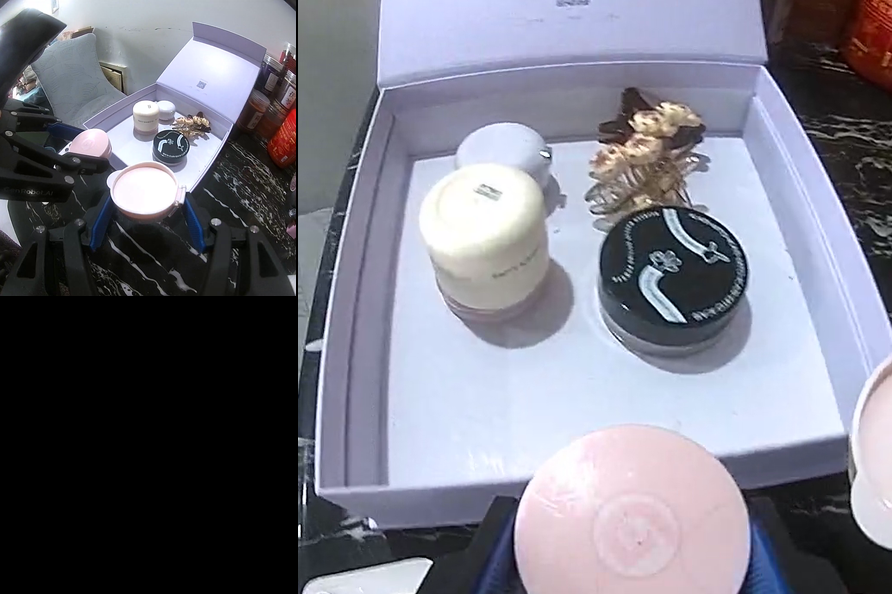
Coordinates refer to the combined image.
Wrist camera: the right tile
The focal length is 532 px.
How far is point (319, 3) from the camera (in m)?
0.38
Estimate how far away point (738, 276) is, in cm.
23.0
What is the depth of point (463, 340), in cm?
24.2
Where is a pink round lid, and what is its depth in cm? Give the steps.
Pixel: (631, 539)
Edges: (514, 540), (750, 540)
Apparent size = 750 - 514 = 236 px
Actual size ≈ 4.9 cm
Depth = focal length × actual size / apparent size = 532 × 4.9 / 236 = 11.0 cm
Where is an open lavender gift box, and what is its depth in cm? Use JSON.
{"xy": [833, 228], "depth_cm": 23.1}
